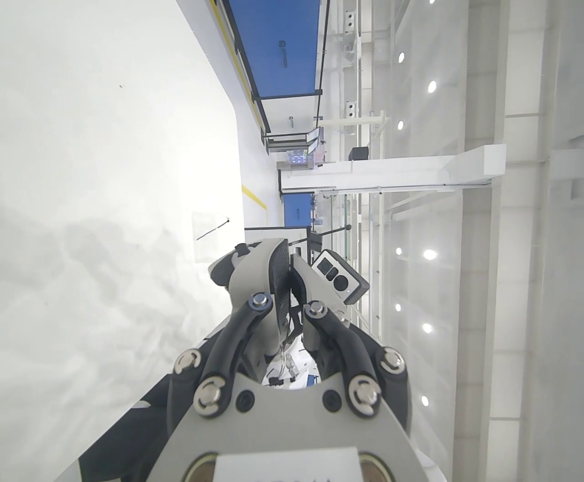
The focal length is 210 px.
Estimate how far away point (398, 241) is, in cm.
415.9
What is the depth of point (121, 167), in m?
0.230
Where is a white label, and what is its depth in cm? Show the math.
Location: (323, 464)
Edge pixels: (216, 464), (359, 464)
Size in pixels = 359 − 216 = 143 px
Real size ≈ 3.3 cm
Depth = focal length × real size ÷ size in pixels = 210 × 3.3 ÷ 143 = 4.8 cm
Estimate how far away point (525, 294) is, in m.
2.177
